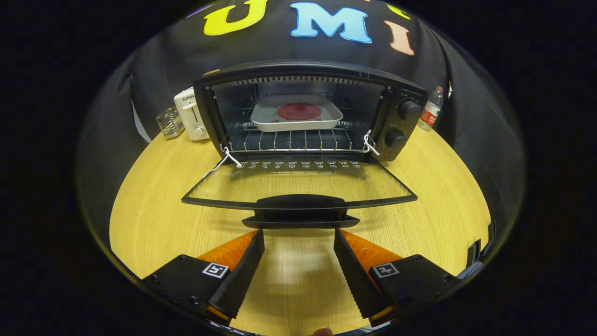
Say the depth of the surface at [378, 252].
9.1 centimetres
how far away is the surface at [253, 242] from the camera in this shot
11.6 centimetres
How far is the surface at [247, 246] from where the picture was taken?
10.8 centimetres
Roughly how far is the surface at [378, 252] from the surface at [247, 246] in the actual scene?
10.9 centimetres
